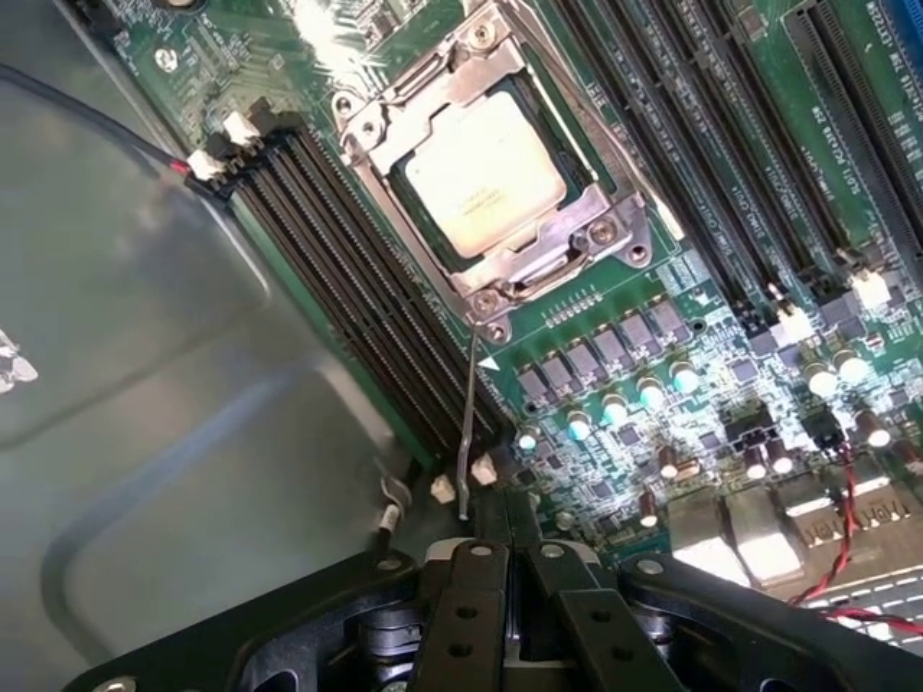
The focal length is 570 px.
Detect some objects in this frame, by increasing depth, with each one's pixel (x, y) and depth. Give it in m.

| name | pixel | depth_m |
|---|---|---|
| black memory slot | [815, 29] | 0.146 |
| black memory slot | [742, 69] | 0.157 |
| black memory slot | [630, 39] | 0.161 |
| black memory slot | [714, 104] | 0.162 |
| black memory slot | [617, 90] | 0.167 |
| green motherboard | [760, 302] | 0.177 |
| black cable | [68, 104] | 0.179 |
| black cable | [378, 544] | 0.208 |
| black memory slot | [306, 205] | 0.209 |

